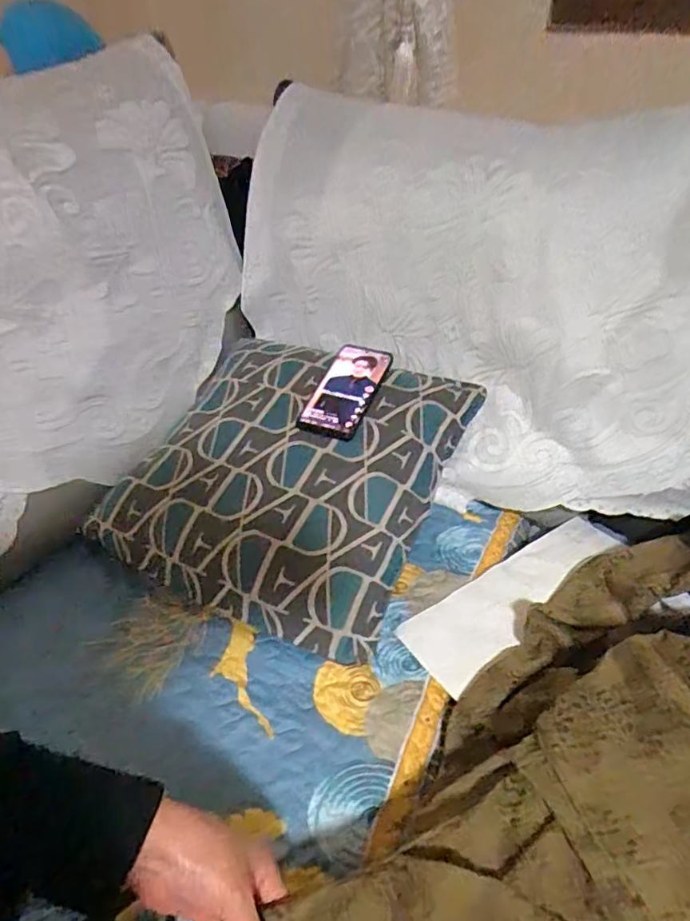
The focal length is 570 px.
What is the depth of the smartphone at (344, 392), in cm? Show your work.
Edges: (370, 349), (322, 432)
Physical size across the view: about 12.5 cm
Size in pixels = sqrt((370 - 322)^2 + (432 - 349)^2) = 96 px
Depth = focal length * physical size / size in pixels = 570 * 12.5 / 96 = 74.2 cm
